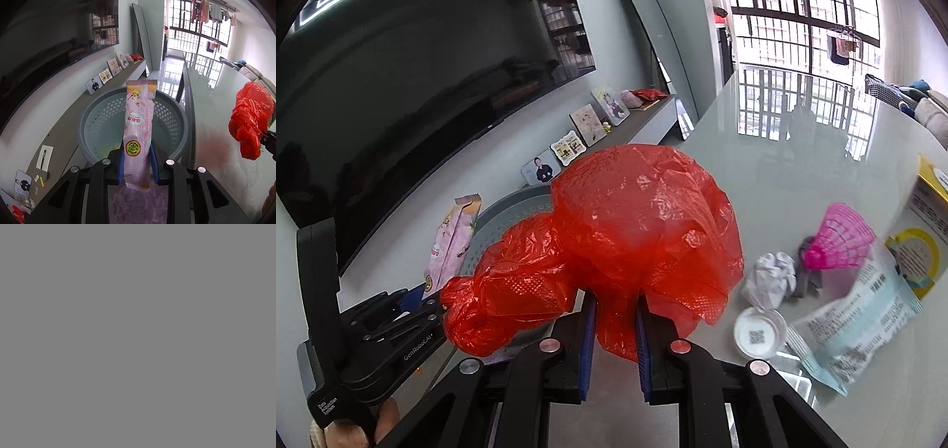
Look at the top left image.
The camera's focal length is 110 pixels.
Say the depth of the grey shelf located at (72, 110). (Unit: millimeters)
roughly 706 millimeters
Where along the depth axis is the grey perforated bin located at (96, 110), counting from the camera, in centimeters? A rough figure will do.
roughly 28 centimeters
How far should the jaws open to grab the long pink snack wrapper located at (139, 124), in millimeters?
roughly 26 millimeters
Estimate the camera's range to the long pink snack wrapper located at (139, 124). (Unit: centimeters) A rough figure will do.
roughly 10 centimeters
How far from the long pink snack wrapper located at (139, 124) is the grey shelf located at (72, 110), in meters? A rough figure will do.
roughly 0.79 meters
